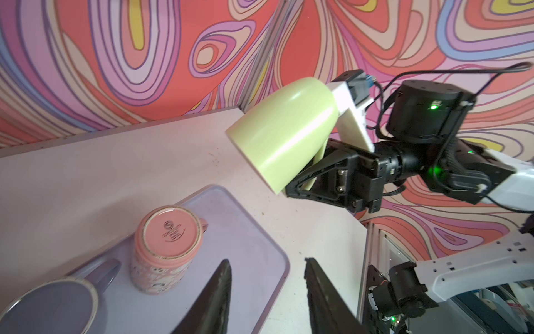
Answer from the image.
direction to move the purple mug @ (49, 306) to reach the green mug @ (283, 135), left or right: right
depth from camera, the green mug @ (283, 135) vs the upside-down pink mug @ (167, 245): closer
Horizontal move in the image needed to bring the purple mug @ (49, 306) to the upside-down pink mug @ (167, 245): right.
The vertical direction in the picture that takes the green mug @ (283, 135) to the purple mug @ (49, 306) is down.
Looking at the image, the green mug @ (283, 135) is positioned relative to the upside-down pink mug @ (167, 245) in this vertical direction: up.
